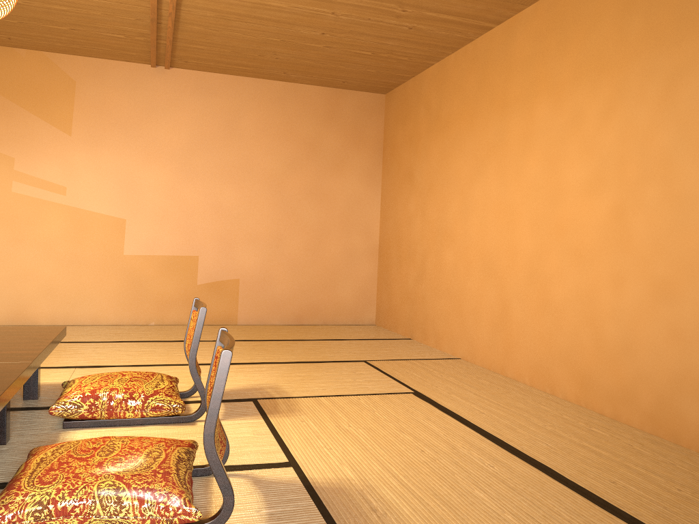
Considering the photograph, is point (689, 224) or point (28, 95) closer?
point (689, 224)

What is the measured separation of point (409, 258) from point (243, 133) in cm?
209

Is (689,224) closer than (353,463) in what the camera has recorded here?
No

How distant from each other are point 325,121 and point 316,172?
550 millimetres

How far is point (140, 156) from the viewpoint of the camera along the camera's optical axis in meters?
5.80

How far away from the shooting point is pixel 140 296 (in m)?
5.87

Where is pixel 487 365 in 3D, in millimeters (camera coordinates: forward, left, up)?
(4424, -1005, -668)

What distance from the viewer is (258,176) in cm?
616

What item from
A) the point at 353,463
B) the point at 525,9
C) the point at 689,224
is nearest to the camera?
the point at 353,463

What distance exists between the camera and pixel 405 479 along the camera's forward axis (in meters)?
2.26

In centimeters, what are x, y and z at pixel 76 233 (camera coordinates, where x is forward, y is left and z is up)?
(566, 256, 38)

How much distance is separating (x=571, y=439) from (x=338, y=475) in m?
1.21

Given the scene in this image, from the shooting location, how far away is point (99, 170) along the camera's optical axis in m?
5.69

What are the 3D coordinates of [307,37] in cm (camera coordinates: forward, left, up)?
(482, 33, 189)

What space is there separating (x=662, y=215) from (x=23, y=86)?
5312 mm

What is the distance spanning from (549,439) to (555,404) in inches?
27.6

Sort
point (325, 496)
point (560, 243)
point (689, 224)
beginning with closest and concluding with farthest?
point (325, 496)
point (689, 224)
point (560, 243)

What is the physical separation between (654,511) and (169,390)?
2082mm

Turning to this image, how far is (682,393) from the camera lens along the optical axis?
280 centimetres

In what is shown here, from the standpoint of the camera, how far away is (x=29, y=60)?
17.9ft

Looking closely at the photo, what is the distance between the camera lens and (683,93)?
2837mm

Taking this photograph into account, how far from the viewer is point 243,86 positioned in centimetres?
606
